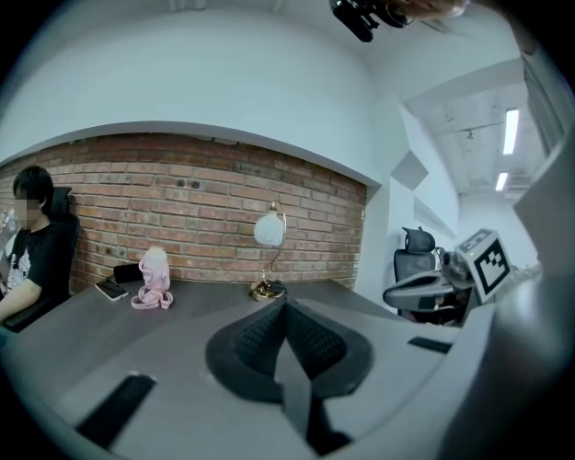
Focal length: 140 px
<question>How far is the surface at <207, 273> to the surface at <312, 166>?</question>
<answer>31.2 in</answer>
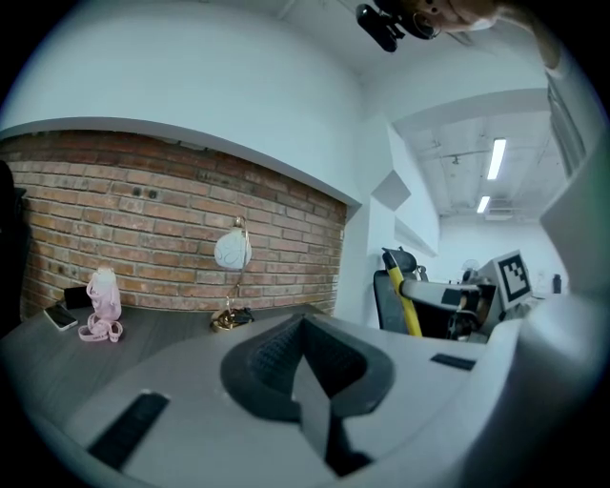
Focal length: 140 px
<question>How far is the surface at <216, 274> to the surface at <208, 153>?</question>
<answer>20.3 in</answer>
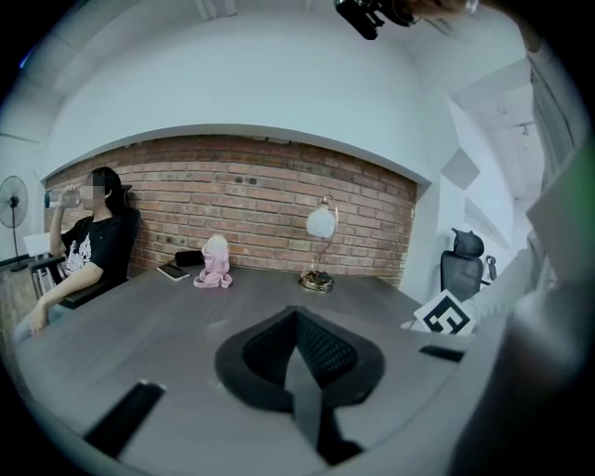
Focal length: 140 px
<question>How far is the surface at <390, 169> to the surface at <320, 361>?</question>
<answer>37.8 in</answer>
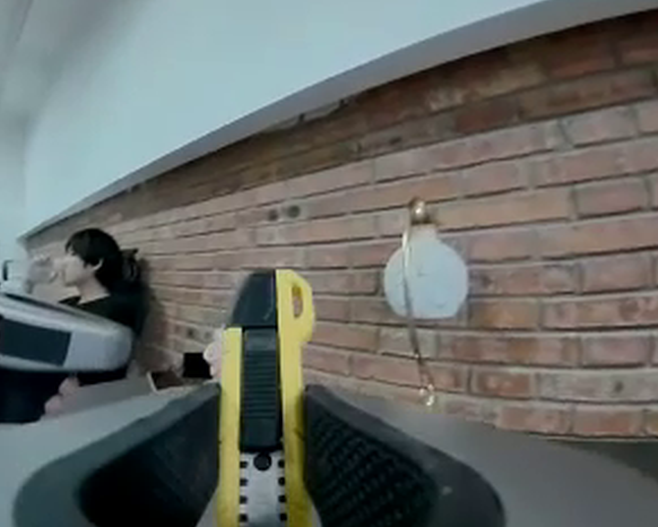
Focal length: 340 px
<question>How far is the surface at <329, 100> to the surface at <451, 148>?</question>
<answer>11.1 in</answer>
